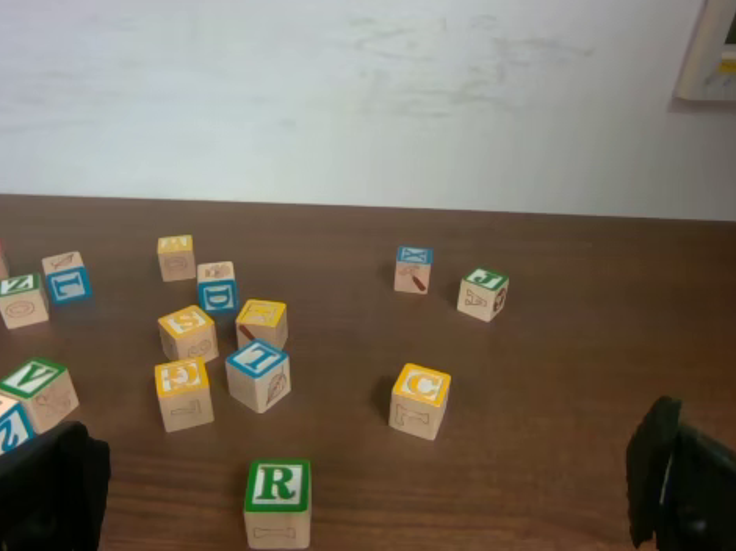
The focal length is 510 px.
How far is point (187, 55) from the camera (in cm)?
55.0
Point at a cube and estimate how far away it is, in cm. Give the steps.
Location: (420, 392)
Edge pixels: (409, 432), (428, 367)
Size in the image = sqrt((428 - 409)^2 + (432 - 367)^2) = 68 px
Physical size ≈ 4.1 cm
Depth = focal length * physical size / size in the image = 510 * 4.1 / 68 = 30.8 cm
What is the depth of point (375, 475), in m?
0.29
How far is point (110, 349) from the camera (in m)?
0.38
